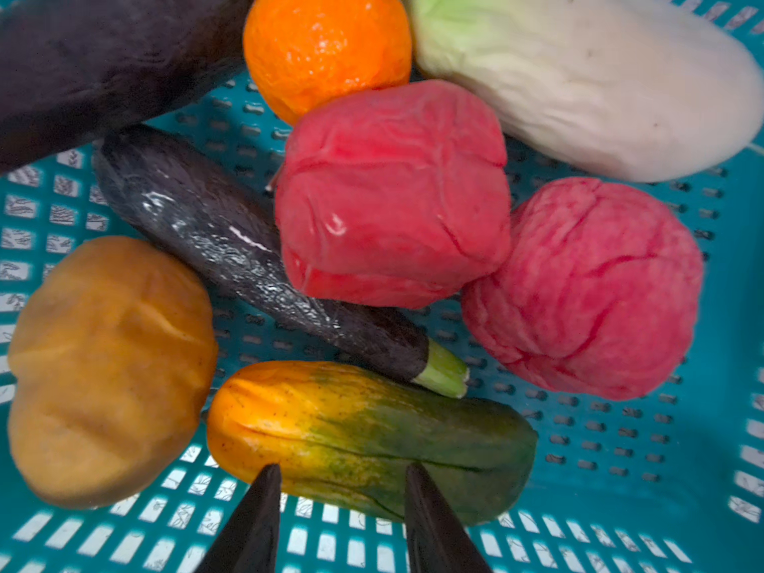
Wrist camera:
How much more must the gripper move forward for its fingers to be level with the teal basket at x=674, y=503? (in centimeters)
The teal basket at x=674, y=503 is 3.9 centimeters ahead.
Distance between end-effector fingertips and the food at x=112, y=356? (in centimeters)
Roughly 7.9 centimeters.
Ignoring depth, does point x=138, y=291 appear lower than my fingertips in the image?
No.
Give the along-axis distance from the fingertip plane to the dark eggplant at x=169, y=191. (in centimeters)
Something like 5.8 centimeters.
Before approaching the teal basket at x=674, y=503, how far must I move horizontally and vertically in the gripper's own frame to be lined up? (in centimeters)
Aligning the claw with the teal basket at x=674, y=503 in the gripper's own frame takes 16.1 centimeters right and 7.0 centimeters down.
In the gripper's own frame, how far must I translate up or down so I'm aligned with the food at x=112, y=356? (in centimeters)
The up/down move of the end effector in its own frame that lines it up with the food at x=112, y=356 is 2.3 centimeters up.
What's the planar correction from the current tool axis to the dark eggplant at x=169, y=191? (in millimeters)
Move the gripper 58 millimeters left and 64 millimeters up.
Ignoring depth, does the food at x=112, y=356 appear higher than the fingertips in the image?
Yes.
